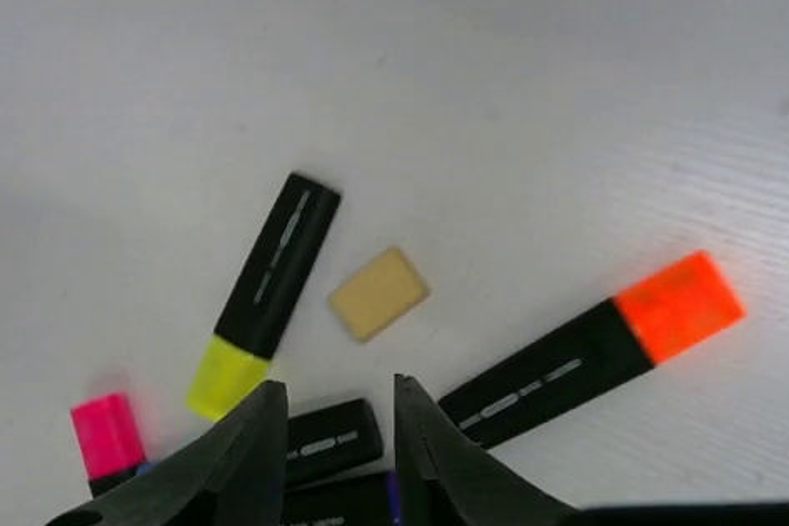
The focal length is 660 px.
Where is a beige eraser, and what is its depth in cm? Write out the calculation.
Pixel: (387, 286)
Edges: (342, 319), (414, 268)
Span in the image = √((414 - 342)² + (319 - 268)²) = 88 px
Actual span ≈ 3.3 cm
Distance = focal length · actual span / span in the image = 660 · 3.3 / 88 = 24.8 cm
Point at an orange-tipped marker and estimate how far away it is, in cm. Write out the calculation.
Pixel: (681, 306)
Edges: (572, 321), (610, 389)
Span in the image = √((610 - 572)² + (389 - 321)²) = 78 px
Actual span ≈ 2.6 cm
Distance = focal length · actual span / span in the image = 660 · 2.6 / 78 = 22.0 cm
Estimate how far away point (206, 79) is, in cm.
28.7
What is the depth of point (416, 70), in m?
0.26
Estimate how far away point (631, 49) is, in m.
0.23
